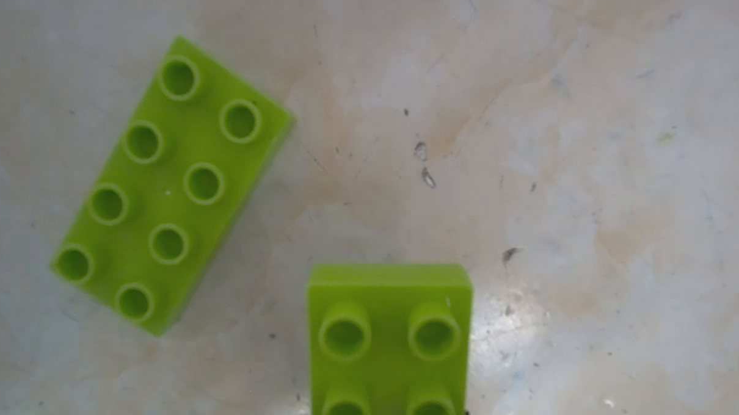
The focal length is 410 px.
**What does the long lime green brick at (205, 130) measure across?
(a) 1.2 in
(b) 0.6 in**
a

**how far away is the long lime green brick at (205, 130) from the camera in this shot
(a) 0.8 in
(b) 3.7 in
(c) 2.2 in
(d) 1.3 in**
b

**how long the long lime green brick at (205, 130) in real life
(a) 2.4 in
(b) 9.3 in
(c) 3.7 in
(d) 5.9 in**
a

